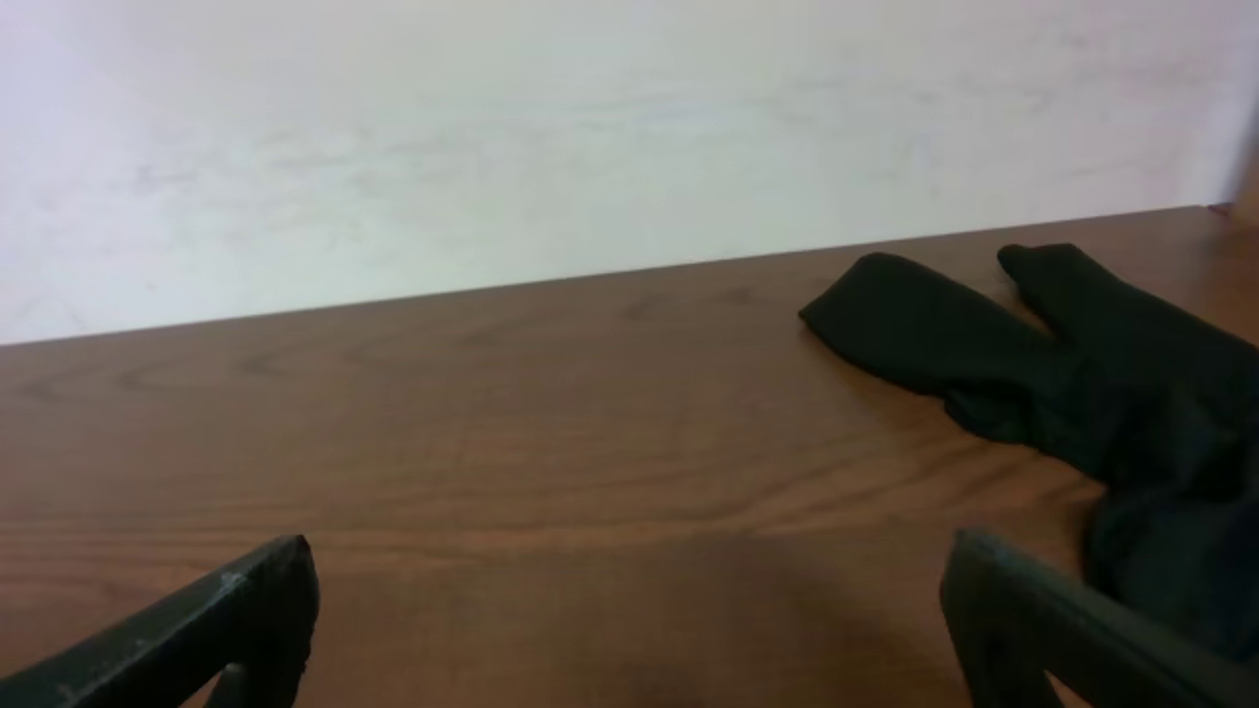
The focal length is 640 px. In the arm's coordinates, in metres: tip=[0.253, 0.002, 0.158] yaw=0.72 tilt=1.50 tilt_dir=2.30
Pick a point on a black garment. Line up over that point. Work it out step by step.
Black garment: at (1126, 394)
Going straight down, the gripper lands: below the image
Offset right in the image ≈ 0.237 m
Offset up in the image ≈ 0.206 m
Image right, in the arm's axes = (cos(yaw), sin(yaw)) = (cos(0.72), sin(0.72)) = (0.752, 0.659)
Image up, in the arm's axes = (-sin(yaw), cos(yaw)) = (-0.659, 0.752)
Move = offset right × image right + offset up × image up = 0.237 × (0.752, 0.659) + 0.206 × (-0.659, 0.752) = (0.042, 0.311) m
Target = tip + move = (0.253, 0.002) + (0.042, 0.311) = (0.295, 0.313) m
Distance to move = √(0.042² + 0.311²) = 0.314 m
Already lined up (within 0.02 m)? 0.314 ≥ 0.02, so no
